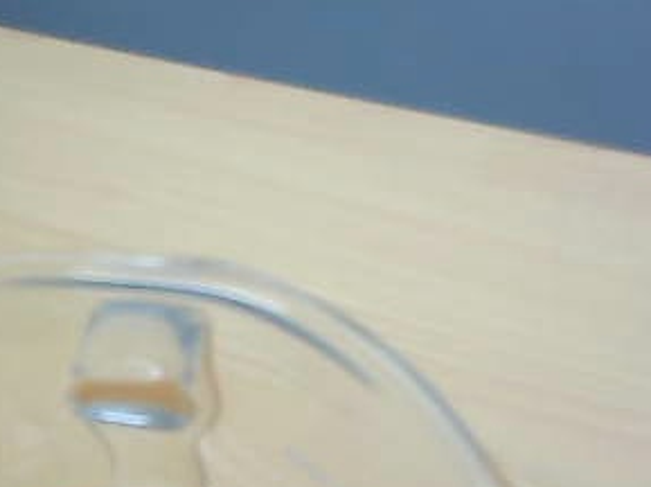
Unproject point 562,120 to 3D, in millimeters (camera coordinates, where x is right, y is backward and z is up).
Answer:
(378, -1713, 198)

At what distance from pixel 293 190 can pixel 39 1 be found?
5.767 feet

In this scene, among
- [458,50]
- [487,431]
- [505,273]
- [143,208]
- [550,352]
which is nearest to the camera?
[487,431]

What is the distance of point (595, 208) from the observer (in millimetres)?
463

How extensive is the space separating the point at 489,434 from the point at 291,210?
15.6cm

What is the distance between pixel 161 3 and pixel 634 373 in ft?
5.53

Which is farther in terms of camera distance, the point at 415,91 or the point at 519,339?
the point at 415,91

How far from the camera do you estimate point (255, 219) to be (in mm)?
462

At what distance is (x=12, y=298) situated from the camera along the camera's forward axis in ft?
1.37

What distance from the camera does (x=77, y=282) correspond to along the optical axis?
428 mm

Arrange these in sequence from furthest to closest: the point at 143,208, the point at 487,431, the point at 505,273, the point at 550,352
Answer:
the point at 143,208
the point at 505,273
the point at 550,352
the point at 487,431

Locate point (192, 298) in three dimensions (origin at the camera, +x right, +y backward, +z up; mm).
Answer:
(-55, -419, -23)

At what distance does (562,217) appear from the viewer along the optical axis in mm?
459

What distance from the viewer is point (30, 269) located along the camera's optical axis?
43.5cm

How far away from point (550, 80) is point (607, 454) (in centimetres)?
139.9

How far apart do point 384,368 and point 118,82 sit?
0.28 meters

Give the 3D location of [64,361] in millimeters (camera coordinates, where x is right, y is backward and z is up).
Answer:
(-100, -384, -45)

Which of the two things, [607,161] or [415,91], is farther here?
[415,91]

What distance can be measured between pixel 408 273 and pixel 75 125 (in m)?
0.21

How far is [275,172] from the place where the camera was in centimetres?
49.5

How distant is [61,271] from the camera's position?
17.06 inches

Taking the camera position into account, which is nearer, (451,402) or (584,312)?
(451,402)

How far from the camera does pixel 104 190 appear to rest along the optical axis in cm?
48.5
